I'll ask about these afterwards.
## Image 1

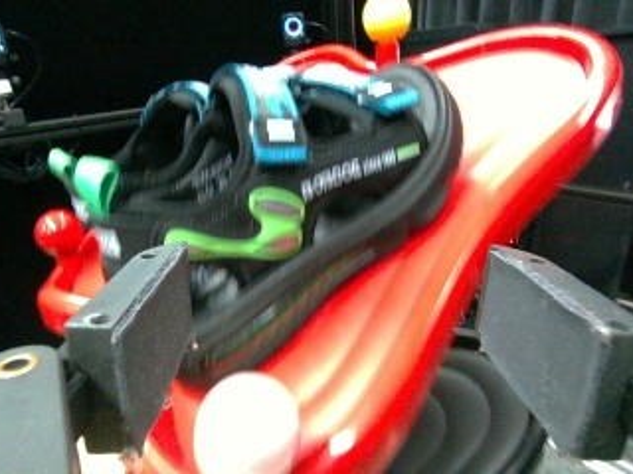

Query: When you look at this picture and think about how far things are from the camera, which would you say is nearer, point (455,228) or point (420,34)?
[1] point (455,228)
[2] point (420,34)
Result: 1
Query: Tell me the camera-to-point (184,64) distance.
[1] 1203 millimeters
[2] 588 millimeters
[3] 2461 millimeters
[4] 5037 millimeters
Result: 1
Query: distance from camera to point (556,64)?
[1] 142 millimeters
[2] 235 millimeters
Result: 2
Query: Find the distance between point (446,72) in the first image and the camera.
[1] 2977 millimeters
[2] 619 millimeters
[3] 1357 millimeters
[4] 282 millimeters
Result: 4
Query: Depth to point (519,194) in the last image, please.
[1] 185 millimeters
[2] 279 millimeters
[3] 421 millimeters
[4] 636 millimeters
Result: 1
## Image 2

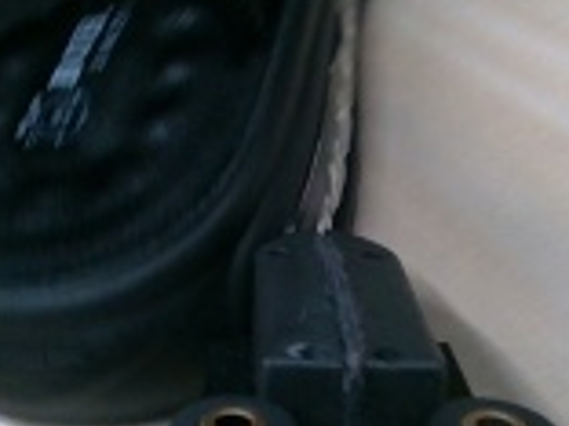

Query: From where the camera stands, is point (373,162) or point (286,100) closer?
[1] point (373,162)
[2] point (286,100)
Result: 2
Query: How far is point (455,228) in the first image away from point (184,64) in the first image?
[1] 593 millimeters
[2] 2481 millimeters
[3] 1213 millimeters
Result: 3
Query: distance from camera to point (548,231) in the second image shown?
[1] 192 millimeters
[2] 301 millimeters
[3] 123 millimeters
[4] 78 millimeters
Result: 3
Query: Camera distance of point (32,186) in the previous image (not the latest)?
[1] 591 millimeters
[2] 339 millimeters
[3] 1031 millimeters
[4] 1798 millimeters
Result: 3
